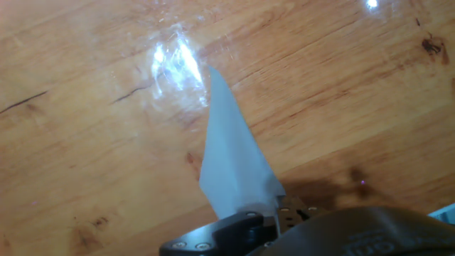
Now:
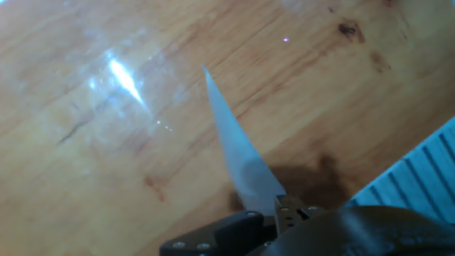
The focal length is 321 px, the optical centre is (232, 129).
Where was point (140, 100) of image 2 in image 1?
[199, 77]
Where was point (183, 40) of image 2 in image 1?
[255, 25]
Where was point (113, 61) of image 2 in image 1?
[182, 34]
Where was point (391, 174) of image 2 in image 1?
[444, 214]
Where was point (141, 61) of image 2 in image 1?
[209, 39]
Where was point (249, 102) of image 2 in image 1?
[308, 102]
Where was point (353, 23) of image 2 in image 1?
[439, 41]
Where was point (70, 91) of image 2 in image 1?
[137, 54]
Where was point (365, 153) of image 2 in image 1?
[422, 184]
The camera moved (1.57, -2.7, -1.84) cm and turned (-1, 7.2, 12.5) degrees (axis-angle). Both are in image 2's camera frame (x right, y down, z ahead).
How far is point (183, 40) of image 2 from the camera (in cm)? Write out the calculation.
In image 1: (255, 25)
Lens distortion: small
Without the rotation = (255, 25) rotated by (1, -7.2, -12.5) degrees = (191, 20)
Parallax in y = 20 - 40 = -20 px
Pixels from centre = 20 - 129 = -109 px
Depth = (focal length × move down - pixels from centre × move ahead) / parallax = (321 × (-2.7) - (-109) × (-1.84)) / (-20) = (-866.7 - 200.56) / (-20) = -1067.26 / (-20) = 53.4 cm
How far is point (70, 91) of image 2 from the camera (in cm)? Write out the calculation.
In image 1: (137, 54)
Lens distortion: small
Without the rotation = (137, 54) rotated by (1, -7.2, -12.5) degrees = (75, 72)
Parallax in y = 72 - 91 = -19 px
Pixels from centre = 72 - 129 = -57 px
Depth = (focal length × move down - pixels from centre × move ahead) / parallax = (321 × (-2.7) - (-57) × (-1.84)) / (-19) = (-866.7 - 104.88) / (-19) = -971.58 / (-19) = 51.1 cm
